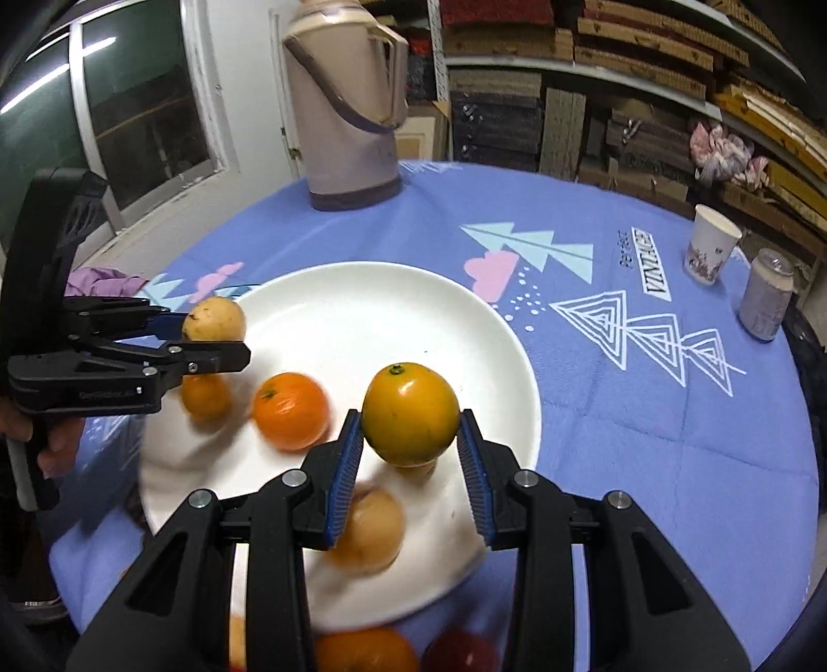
Input: Which way, closer to the camera or farther from it, must the plate @ [362, 300] be carried to arrive at the yellow-orange citrus?
Output: closer
Input: Which direction on screen, down or up, brings the plate @ [362, 300] to the yellow-orange citrus?
Output: down
Input: Is the yellow-orange citrus narrow enough to fit in a gripper that opens to 8.1 centimeters?
Output: Yes
